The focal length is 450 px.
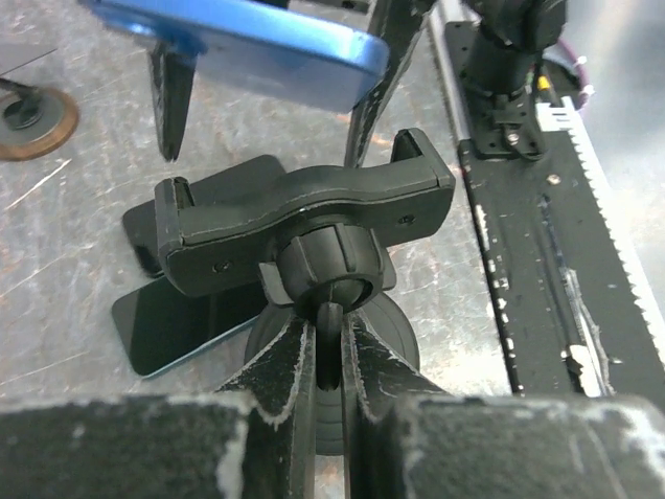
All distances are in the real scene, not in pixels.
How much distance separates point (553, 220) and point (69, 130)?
46.1 cm

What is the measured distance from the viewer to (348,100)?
119mm

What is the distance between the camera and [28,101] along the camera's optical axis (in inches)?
17.29

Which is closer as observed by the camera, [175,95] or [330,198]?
[330,198]

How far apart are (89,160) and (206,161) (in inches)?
4.35

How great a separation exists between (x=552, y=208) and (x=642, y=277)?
0.300 ft

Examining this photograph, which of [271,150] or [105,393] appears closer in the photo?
[105,393]

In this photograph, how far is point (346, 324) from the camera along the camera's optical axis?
11.6 cm

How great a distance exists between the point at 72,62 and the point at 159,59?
1.374 feet

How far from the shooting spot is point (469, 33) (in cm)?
50.7

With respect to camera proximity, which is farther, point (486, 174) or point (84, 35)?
point (84, 35)

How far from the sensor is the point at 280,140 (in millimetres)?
441

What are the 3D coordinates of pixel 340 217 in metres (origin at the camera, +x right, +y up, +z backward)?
(0.002, 0.008, -0.114)

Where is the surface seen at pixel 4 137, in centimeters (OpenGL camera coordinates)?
(-30.9, 10.6, -42.8)

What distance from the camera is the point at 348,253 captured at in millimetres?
108

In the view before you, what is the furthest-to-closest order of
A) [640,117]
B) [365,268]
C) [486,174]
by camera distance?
[640,117] → [486,174] → [365,268]

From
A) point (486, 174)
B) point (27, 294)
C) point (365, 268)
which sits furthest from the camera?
point (486, 174)

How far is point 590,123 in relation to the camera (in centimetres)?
45.4

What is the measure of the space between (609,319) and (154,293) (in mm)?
358

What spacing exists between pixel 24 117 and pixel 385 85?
0.415 meters

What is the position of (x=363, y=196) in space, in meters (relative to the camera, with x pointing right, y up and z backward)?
(0.008, 0.013, -0.113)

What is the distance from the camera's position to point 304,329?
11.3 cm

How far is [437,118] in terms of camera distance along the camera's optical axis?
1.505 ft
